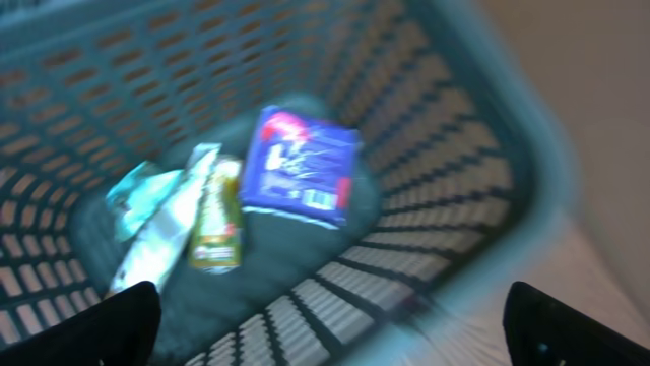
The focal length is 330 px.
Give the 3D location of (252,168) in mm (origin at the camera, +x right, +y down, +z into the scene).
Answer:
(-87, -19, 388)

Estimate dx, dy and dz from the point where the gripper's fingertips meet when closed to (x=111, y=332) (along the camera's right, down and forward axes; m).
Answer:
(-0.049, 0.001, -0.020)

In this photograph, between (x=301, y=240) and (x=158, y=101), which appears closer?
(x=158, y=101)

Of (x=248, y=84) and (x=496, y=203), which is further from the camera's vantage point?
(x=248, y=84)

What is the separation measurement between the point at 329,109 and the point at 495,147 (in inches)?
10.27

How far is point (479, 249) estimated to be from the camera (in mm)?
226

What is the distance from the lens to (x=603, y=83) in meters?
0.432

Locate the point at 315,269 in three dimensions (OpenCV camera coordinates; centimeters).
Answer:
(-1.4, 11.0, 42.5)

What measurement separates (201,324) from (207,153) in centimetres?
20.4

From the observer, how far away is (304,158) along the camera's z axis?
1.313 feet

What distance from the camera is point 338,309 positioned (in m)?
0.270

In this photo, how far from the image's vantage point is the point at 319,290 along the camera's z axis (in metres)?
0.347

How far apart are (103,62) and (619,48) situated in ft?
1.825

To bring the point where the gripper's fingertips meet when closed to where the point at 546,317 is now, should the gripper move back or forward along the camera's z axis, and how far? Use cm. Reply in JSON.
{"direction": "back", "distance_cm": 2.2}

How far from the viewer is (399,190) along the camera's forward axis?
416mm

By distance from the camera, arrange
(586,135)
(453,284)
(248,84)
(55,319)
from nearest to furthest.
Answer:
1. (453,284)
2. (55,319)
3. (248,84)
4. (586,135)

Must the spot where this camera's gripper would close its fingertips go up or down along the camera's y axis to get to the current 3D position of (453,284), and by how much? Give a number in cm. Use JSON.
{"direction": "down", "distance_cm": 2.8}

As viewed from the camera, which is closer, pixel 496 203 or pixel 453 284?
pixel 453 284

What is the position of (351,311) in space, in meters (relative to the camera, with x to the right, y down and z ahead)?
(0.019, 0.097, 0.252)

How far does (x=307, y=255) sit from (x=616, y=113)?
455 millimetres

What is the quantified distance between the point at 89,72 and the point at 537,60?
0.561m

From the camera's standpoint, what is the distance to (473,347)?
483mm

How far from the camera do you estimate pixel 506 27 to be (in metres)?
0.505

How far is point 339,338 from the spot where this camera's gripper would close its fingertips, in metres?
0.148

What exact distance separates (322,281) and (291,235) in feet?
0.284

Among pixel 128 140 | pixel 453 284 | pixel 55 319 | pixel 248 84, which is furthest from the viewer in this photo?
pixel 248 84

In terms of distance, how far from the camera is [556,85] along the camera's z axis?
0.484 m
